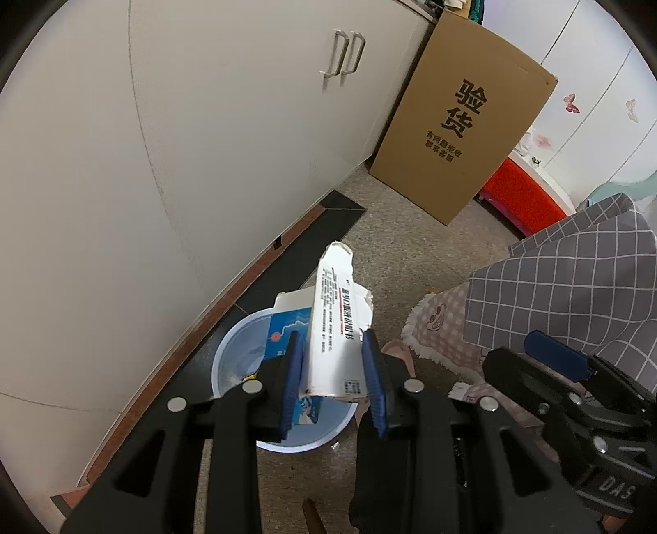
Pixel 293,336 farther than pixel 402,423 by? Reply in plain English. I'd say 0.050m.
Estimate the camera's range to pixel 360,74. Reply in plain English. Pixel 360,74 sits about 0.447m away.
Tell me how far into the scene pixel 508,130 sits, measured from the camera. Reply in plain English. I'd estimate 0.601m.
closer to camera: pixel 144,176 or pixel 364,319? Reply in plain English. Pixel 364,319, I think.
